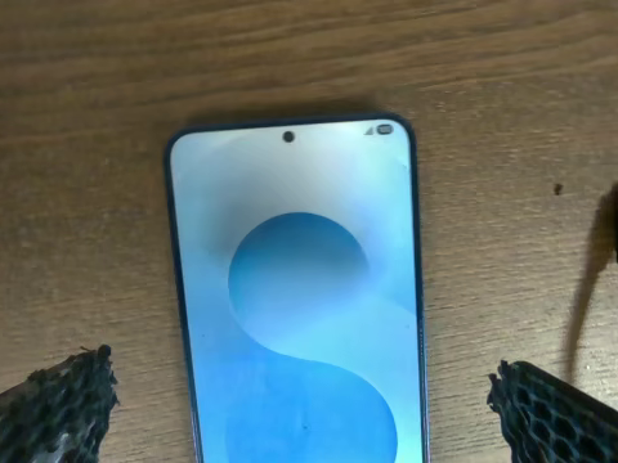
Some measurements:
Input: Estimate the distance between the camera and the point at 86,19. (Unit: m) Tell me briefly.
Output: 0.129 m or so.
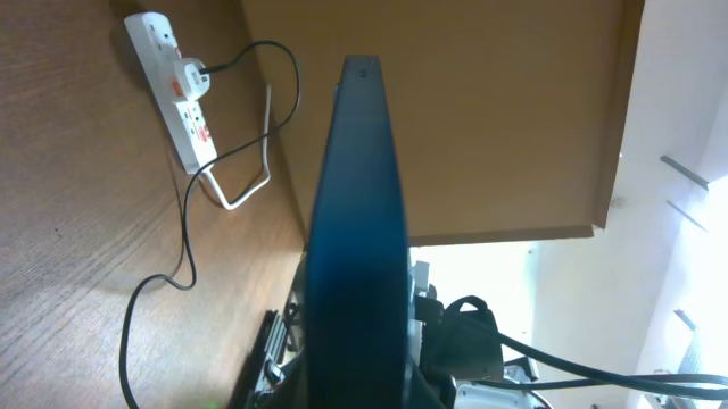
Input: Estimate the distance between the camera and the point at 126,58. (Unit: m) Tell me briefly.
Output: 0.430 m or so.
